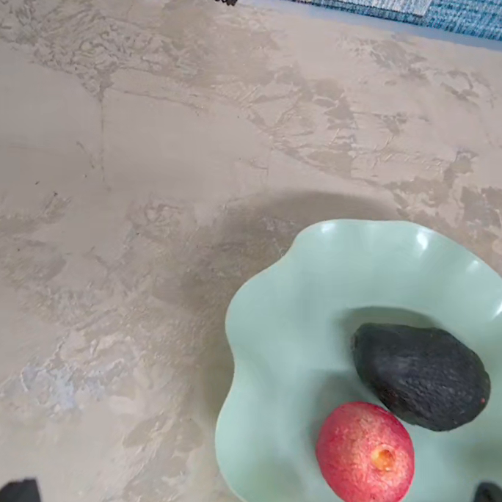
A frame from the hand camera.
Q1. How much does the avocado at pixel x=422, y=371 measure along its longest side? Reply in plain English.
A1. My estimate is 8 centimetres.

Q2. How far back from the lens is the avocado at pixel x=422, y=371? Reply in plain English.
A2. Around 31 centimetres.

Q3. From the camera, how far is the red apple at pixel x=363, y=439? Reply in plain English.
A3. 28 centimetres from the camera.

